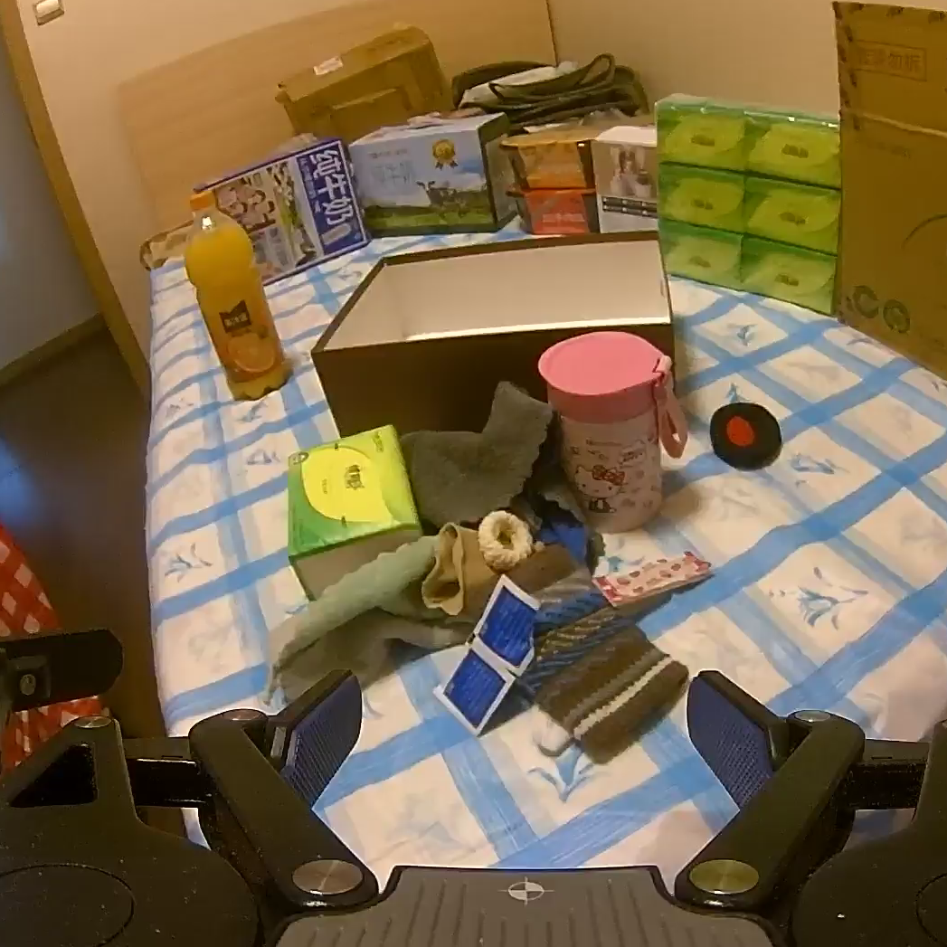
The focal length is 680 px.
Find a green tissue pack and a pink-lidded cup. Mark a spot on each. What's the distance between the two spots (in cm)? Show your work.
Green tissue pack: pixel (347, 492), depth ≈ 50.2 cm
Pink-lidded cup: pixel (609, 385), depth ≈ 46.6 cm
Offset across the image ≈ 20.7 cm
Depth offset = 50.2 - 46.6 = 3.6 cm
Total distance = sqrt(offset across the image^2 + depth offset^2) = sqrt(20.7^2 + 3.6^2) = 21.0 cm
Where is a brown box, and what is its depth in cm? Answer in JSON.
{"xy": [418, 349], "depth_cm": 59.7}
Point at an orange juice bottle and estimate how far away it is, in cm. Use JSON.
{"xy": [222, 271], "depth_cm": 71.5}
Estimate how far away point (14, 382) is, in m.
2.512
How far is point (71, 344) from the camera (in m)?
2.546
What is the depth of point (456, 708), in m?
0.443
